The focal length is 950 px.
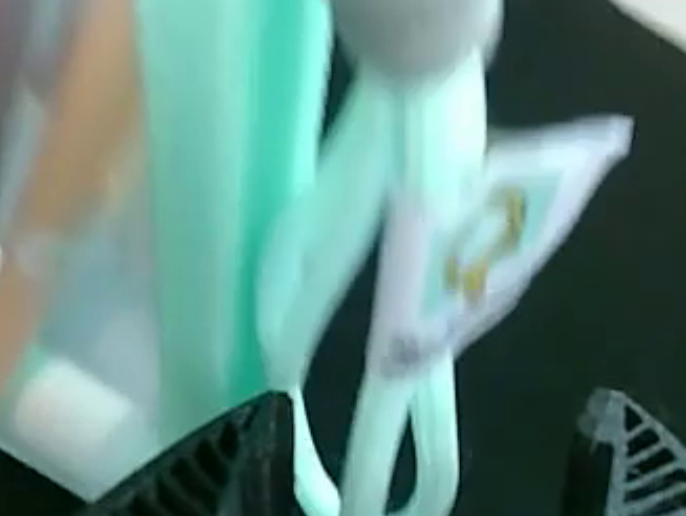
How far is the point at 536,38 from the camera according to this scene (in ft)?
1.242

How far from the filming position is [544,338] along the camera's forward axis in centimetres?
30.6

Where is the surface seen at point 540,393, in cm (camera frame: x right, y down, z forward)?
(6.0, 4.1, 29.0)

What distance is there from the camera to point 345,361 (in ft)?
0.928

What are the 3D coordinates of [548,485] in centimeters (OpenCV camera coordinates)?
(5.8, 6.4, 26.8)

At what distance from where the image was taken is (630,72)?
372 millimetres

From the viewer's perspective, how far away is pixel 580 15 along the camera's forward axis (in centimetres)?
37.8

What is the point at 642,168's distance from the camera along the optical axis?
35.5 centimetres

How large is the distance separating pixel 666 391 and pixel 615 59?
0.460 feet

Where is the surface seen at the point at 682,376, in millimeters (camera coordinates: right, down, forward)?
(109, 38, 306)

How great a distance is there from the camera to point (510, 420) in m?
0.281

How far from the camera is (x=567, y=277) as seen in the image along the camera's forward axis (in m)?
0.324

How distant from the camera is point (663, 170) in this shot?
1.162 ft
